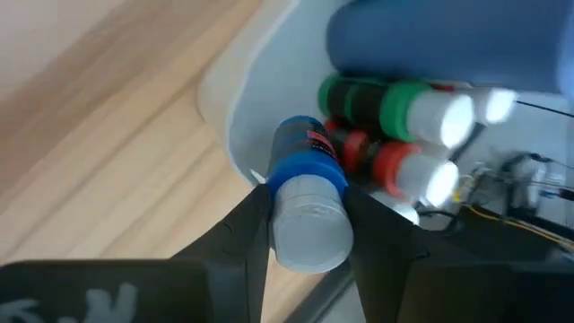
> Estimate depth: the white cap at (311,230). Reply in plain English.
Around 0.08 m.
